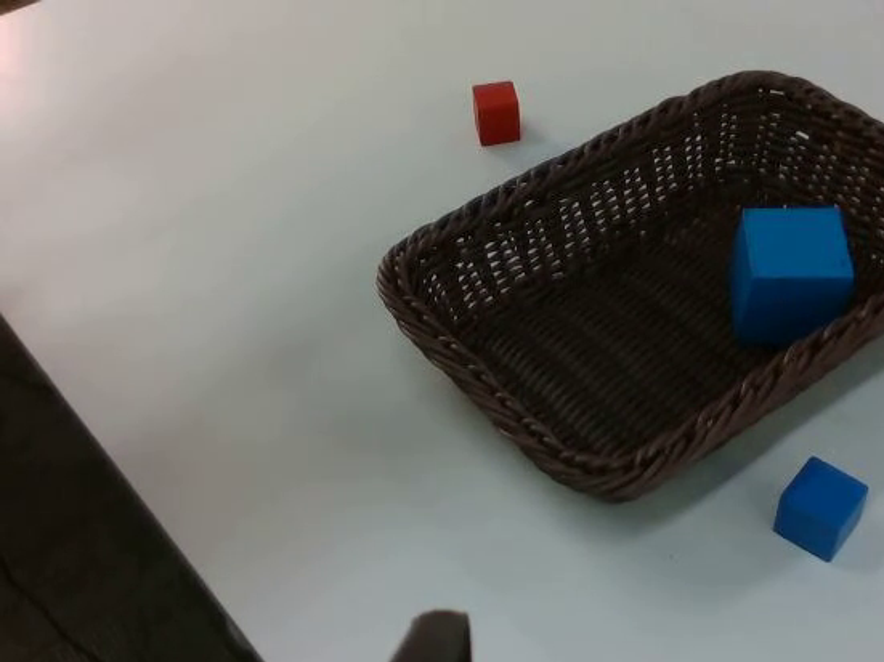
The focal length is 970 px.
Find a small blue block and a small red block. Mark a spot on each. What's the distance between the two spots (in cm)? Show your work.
Small blue block: at (822, 500), depth ≈ 43.7 cm
Small red block: at (498, 111), depth ≈ 66.2 cm
Gap in the image plane ≈ 28.4 cm
Depth gap = 66.2 - 43.7 = 22.5 cm
Straight-line distance = √(gap in the image plane² + depth gap²) = √(28.4² + 22.5²) = 36.2 cm
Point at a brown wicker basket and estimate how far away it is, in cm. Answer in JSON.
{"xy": [568, 300], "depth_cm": 55.9}
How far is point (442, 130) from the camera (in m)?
0.70
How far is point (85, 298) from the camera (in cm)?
59.5
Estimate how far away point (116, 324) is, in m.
0.58
